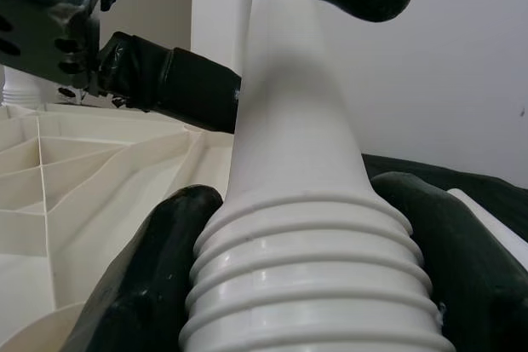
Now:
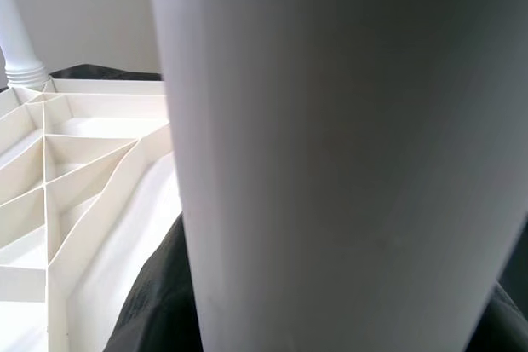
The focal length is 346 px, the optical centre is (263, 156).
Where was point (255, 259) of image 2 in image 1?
[246, 78]
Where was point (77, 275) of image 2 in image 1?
[68, 230]
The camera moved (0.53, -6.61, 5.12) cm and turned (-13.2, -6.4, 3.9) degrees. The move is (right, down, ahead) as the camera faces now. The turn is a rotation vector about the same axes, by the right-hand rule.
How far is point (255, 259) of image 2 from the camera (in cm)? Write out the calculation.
Same point in image 1: (246, 78)
Lens distortion: small
Without the rotation = (246, 78) rotated by (13.2, 6.4, -3.9) degrees = (276, -12)
Parallax in y = -12 - 259 = -271 px
Pixels from centre = -12 - 156 = -168 px
Depth = (focal length * move down - pixels from centre * move ahead) / parallax = (346 * (-6.61) - (-168) * 5.12) / (-271) = (-2287.06 - (-860.16)) / (-271) = -1426.9 / (-271) = 5.3 cm
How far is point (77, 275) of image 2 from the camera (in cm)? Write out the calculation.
Same point in image 1: (68, 230)
Lens distortion: small
Without the rotation = (68, 230) rotated by (13.2, 6.4, -3.9) degrees = (123, 158)
Parallax in y = 158 - 275 = -117 px
Pixels from centre = 158 - 156 = 2 px
Depth = (focal length * move down - pixels from centre * move ahead) / parallax = (346 * (-6.61) - 2 * 5.12) / (-117) = (-2287.06 - 10.24) / (-117) = -2297.3 / (-117) = 19.6 cm
